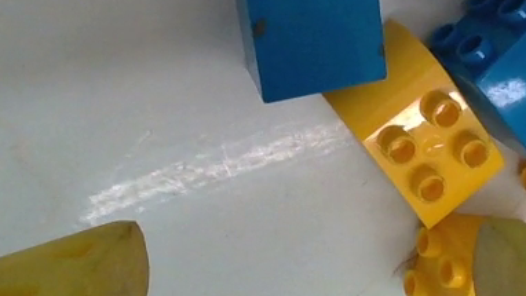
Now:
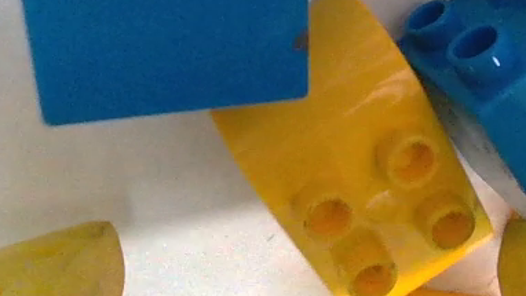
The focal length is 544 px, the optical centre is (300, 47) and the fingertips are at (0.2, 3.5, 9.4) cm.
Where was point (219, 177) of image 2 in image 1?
[335, 132]
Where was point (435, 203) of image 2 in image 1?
[463, 139]
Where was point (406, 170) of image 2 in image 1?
[444, 120]
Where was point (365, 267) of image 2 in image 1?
[427, 183]
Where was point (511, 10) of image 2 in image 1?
[489, 24]
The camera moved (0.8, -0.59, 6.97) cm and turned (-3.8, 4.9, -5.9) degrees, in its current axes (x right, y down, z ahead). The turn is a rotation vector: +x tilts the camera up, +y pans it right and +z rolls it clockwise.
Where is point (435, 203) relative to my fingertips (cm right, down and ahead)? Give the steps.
Match in image 1: (463, 139)
Lens distortion: small
With the camera's turn undone = (463, 139) rotated by (3.8, -4.9, 5.9) degrees = (404, 114)
Shift in y = 114 - 203 = -89 px
Pixels from centre = 114 - 47 = 67 px
Depth = (focal length × move down - pixels from centre × move ahead) / shift = (544 × (-0.59) - 67 × 6.97) / (-89) = (-320.96 - 466.99) / (-89) = -787.95 / (-89) = 8.9 cm
Right of the camera = (x - centre x) × depth / focal length = (435 - 300) × 8.9 / 544 = 2.2 cm
Down from the camera = (y - centre y) × depth / focal length = (203 - 47) × 8.9 / 544 = 2.6 cm
Offset = (right, down, depth) - fingertips = (2.2, 2.6, 8.9) - (0.2, 3.5, 9.4) = (2.0, -0.9, -0.5) cm
Between the fingers? maybe
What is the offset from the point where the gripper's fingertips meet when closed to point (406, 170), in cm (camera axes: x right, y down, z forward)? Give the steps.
Match in image 1: (444, 120)
Lens distortion: small
With the camera's turn undone = (444, 120) rotated by (3.8, -4.9, 5.9) degrees = (388, 94)
Shift in y = 94 - 170 = -76 px
Pixels from centre = 94 - 47 = 47 px
Depth = (focal length × move down - pixels from centre × move ahead) / shift = (544 × (-0.59) - 47 × 6.97) / (-76) = (-320.96 - 327.59) / (-76) = -648.55 / (-76) = 8.5 cm
Right of the camera = (x - centre x) × depth / focal length = (406 - 300) × 8.5 / 544 = 1.7 cm
Down from the camera = (y - centre y) × depth / focal length = (170 - 47) × 8.5 / 544 = 1.9 cm
Offset = (right, down, depth) - fingertips = (1.7, 1.9, 8.5) - (0.2, 3.5, 9.4) = (1.5, -1.6, -0.9) cm
Between the fingers? maybe
